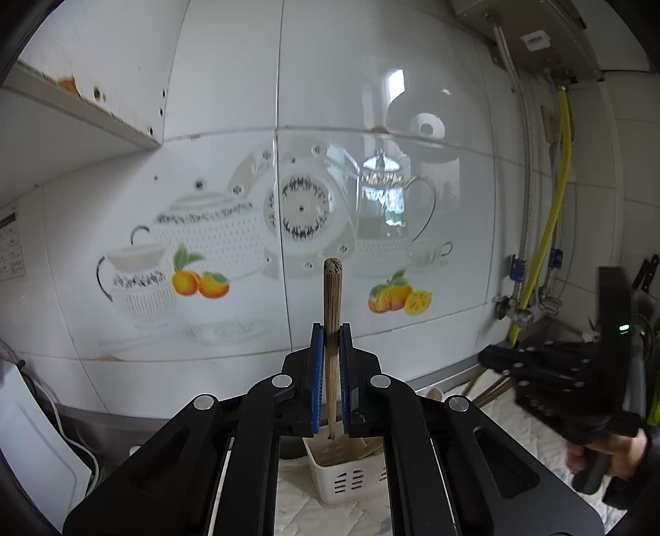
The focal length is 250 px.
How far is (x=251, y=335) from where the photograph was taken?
0.28 metres

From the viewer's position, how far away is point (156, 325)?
0.24 metres

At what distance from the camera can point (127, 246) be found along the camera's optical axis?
8.17 inches

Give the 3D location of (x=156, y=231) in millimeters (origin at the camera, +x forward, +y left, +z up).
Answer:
(216, 182, 36)

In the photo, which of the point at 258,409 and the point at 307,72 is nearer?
the point at 258,409

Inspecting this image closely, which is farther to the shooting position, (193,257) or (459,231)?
(459,231)

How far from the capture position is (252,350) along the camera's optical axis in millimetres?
280

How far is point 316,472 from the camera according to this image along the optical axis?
21.1cm

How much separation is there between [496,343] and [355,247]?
1.282ft

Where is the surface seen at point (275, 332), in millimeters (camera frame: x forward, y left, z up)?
(283, 66, -77)

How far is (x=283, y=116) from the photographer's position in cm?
22.7

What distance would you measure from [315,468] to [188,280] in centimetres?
24.2

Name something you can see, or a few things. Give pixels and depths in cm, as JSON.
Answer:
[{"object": "white slotted utensil holder", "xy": [347, 474], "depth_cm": 21.6}]

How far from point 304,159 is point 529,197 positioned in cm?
34.8

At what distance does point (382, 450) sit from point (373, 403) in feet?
0.71

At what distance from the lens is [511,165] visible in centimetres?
33.6

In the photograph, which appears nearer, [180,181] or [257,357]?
[180,181]

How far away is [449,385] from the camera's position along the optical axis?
1.235 feet
